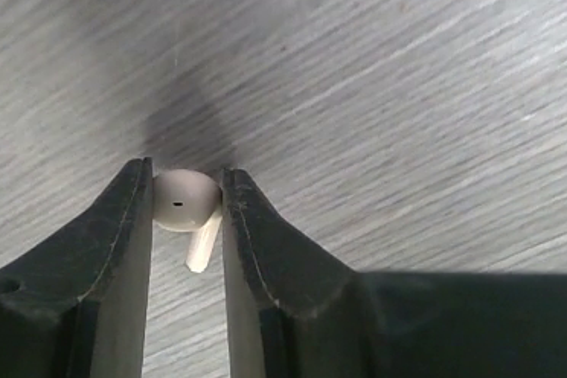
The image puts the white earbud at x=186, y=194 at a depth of 14.6 centimeters.
